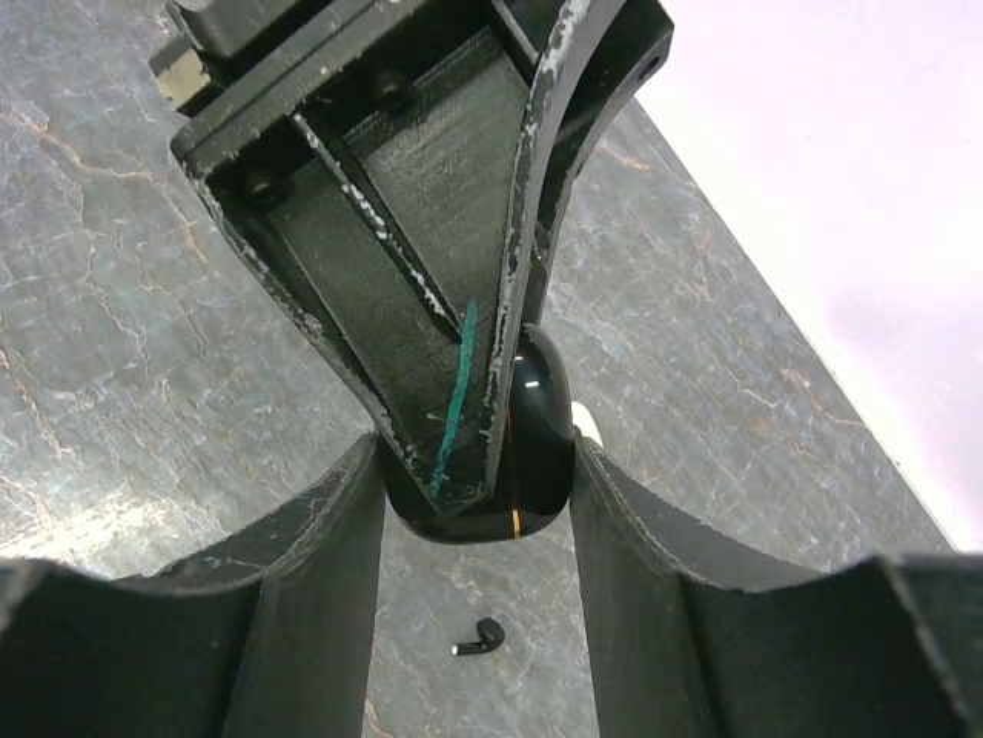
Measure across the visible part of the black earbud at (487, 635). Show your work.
Real span ~ 2.5 cm
Edge pixels: (467, 654), (500, 624)
Span in the image = sqrt((500 - 467)**2 + (654 - 624)**2) = 45 px
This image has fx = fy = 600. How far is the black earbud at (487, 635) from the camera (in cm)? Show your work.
Depth = focal length * real span / span in the image = 600 * 2.5 / 45 = 33.3 cm
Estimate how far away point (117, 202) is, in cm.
38.7
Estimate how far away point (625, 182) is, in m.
0.613
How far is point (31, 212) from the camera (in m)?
0.362
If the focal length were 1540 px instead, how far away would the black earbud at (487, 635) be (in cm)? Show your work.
Depth = focal length * real span / span in the image = 1540 * 2.5 / 45 = 85.6 cm
